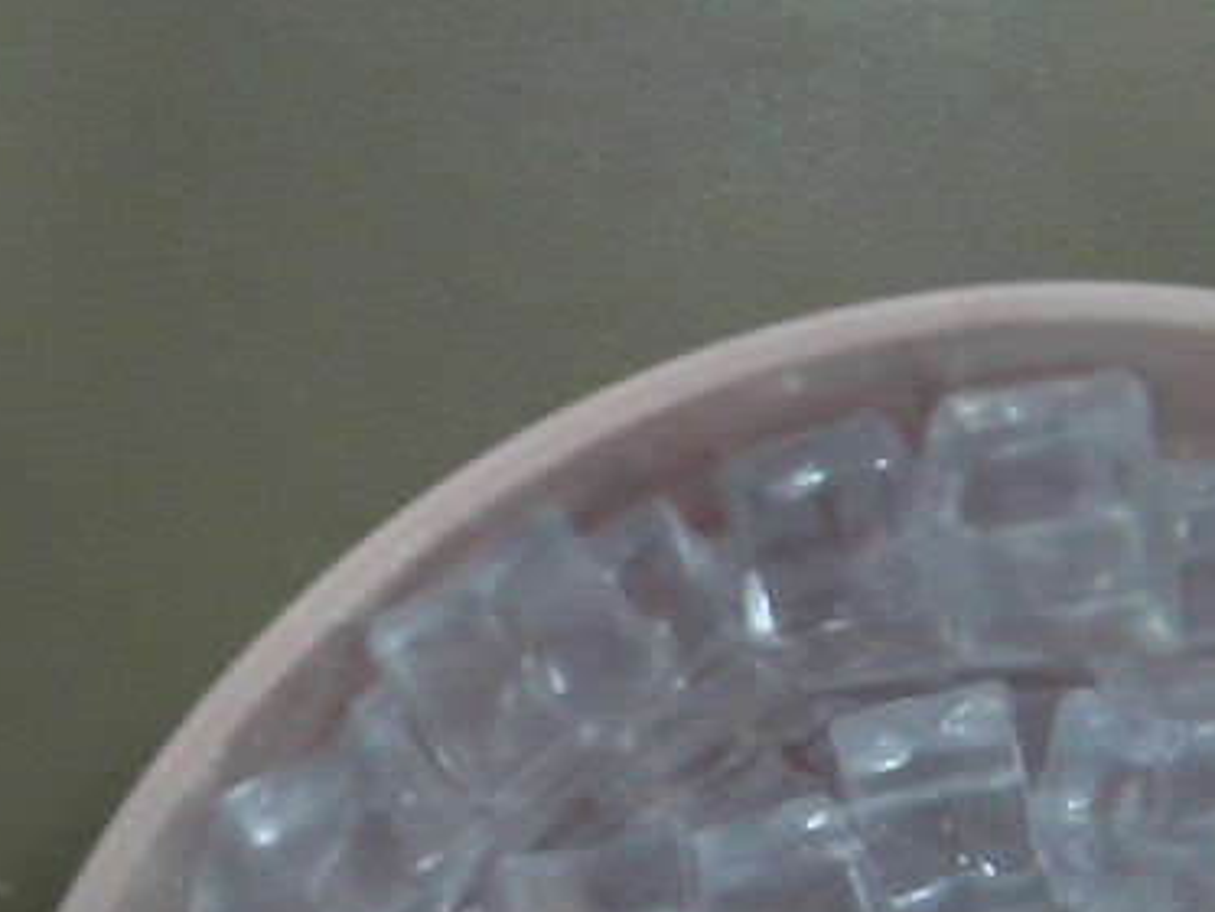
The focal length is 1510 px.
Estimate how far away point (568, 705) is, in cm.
16.0
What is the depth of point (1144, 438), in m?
0.148
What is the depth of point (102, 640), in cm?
22.1
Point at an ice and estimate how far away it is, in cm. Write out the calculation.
Position in the image: (1043, 529)
Edge pixels: (914, 540), (1169, 506)
Span in the image = sqrt((1169 - 914)^2 + (540 - 506)^2) = 257 px
Real span ≈ 2.5 cm
Distance = focal length * real span / span in the image = 1510 * 2.5 / 257 = 14.7 cm
